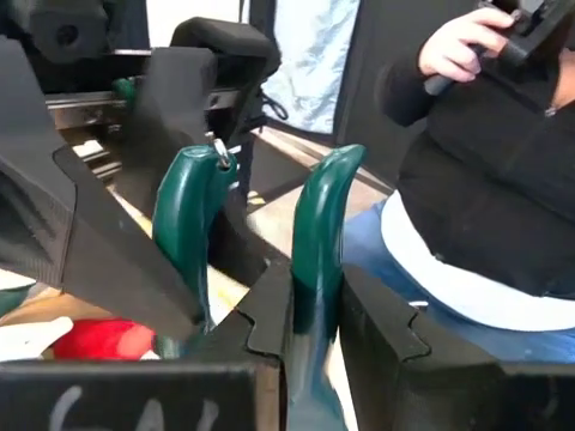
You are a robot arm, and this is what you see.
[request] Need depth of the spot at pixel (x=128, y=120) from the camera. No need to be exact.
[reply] Seen from the camera, the spot at pixel (x=128, y=120) lies at a depth of 5 inches.
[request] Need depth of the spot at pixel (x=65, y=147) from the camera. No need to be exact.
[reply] Seen from the camera, the spot at pixel (x=65, y=147) lies at a depth of 4 inches.
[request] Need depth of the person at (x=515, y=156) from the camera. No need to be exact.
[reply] Seen from the camera, the person at (x=515, y=156) lies at a depth of 22 inches.
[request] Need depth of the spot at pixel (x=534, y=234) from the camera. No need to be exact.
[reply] Seen from the camera, the spot at pixel (x=534, y=234) lies at a depth of 23 inches.
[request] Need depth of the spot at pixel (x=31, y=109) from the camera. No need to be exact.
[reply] Seen from the camera, the spot at pixel (x=31, y=109) lies at a depth of 3 inches.
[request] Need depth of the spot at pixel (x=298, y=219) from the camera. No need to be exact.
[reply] Seen from the camera, the spot at pixel (x=298, y=219) lies at a depth of 3 inches.
